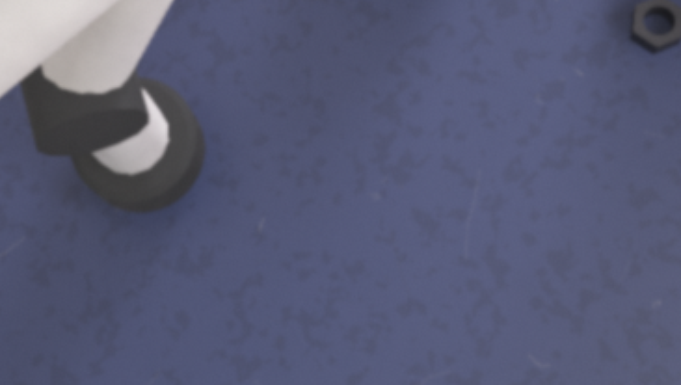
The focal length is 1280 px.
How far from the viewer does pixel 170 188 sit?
26.20 inches

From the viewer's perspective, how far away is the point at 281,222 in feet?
2.256

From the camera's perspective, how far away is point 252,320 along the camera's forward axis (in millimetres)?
677

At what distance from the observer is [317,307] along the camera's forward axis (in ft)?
2.218

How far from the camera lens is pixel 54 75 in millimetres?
535

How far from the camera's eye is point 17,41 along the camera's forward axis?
43.3 centimetres

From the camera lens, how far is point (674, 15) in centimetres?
68.3
